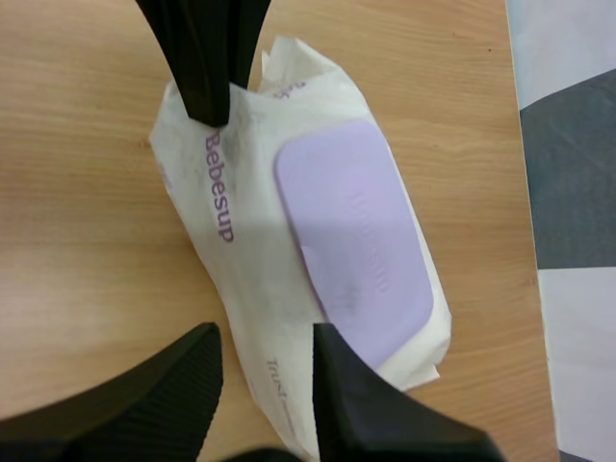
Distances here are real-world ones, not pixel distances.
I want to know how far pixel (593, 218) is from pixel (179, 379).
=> 343 mm.
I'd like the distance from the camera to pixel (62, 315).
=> 198 mm.
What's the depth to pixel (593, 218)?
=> 302 mm.
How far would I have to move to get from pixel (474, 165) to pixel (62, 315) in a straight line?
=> 321 mm.
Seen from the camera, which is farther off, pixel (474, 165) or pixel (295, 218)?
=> Pixel (474, 165).
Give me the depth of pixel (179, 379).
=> 87 mm.
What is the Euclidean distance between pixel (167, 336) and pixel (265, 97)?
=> 145 mm.
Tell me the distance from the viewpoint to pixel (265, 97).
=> 166 mm.
